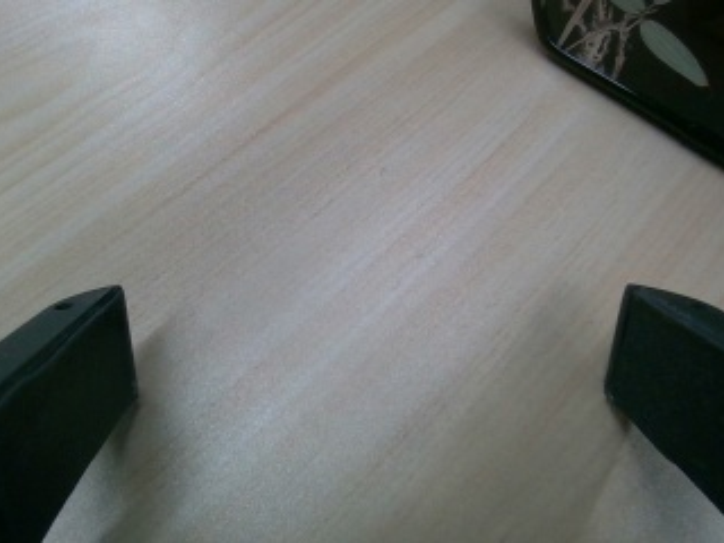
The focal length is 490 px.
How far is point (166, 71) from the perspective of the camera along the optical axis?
0.441ft

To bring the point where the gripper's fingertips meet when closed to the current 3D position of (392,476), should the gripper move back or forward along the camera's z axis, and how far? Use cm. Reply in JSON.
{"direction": "back", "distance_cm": 2.2}

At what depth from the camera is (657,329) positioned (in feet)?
0.256

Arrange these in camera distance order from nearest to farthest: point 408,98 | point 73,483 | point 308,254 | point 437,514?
point 73,483 < point 437,514 < point 308,254 < point 408,98

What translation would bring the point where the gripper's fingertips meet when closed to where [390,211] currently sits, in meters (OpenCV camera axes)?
(0.006, -0.022, 0.005)

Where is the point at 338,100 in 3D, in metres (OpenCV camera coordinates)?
(-0.007, -0.047, 0.134)

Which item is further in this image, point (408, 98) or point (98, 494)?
point (408, 98)

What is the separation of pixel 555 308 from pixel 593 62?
76 millimetres

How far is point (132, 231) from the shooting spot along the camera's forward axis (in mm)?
110

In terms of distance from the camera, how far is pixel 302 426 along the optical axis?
0.309ft

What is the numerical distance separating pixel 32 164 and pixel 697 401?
144mm

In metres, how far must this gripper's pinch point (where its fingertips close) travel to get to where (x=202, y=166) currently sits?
0.053

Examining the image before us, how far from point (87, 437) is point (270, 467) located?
34 mm

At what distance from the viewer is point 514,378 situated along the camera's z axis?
102 millimetres

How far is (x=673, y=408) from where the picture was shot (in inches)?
2.99

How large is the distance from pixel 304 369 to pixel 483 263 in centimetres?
4.7

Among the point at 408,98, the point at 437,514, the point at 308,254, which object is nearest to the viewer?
the point at 437,514

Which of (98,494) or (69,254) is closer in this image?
(98,494)

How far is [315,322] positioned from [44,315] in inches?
2.02

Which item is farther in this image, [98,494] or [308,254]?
[308,254]

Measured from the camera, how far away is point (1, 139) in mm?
119

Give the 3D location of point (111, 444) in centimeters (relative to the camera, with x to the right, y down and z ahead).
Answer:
(-4.8, 3.3, 9.0)

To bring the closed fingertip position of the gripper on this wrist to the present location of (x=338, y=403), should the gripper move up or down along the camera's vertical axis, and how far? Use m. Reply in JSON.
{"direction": "down", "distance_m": 0.019}

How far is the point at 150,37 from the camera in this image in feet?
0.461

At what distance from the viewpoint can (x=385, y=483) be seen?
9.1cm

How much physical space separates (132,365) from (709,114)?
0.148 meters

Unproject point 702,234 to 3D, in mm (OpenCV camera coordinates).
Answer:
(80, -9, 122)
